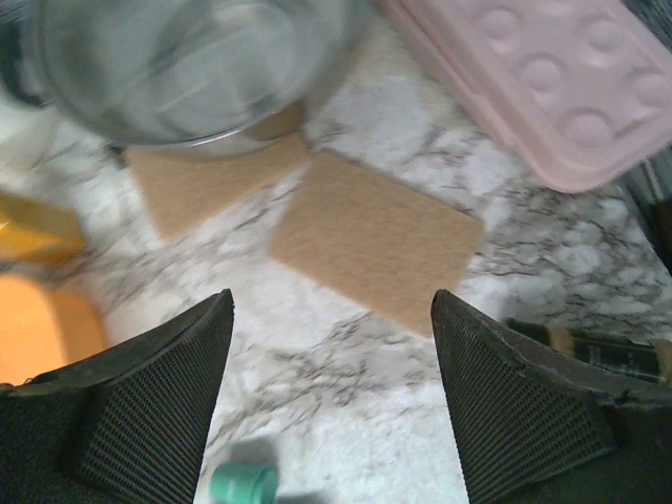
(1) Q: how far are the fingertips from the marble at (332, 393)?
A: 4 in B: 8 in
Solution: B
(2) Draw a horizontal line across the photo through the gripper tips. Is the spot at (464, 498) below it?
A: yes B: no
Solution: A
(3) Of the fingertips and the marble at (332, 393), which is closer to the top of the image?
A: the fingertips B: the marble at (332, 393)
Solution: A
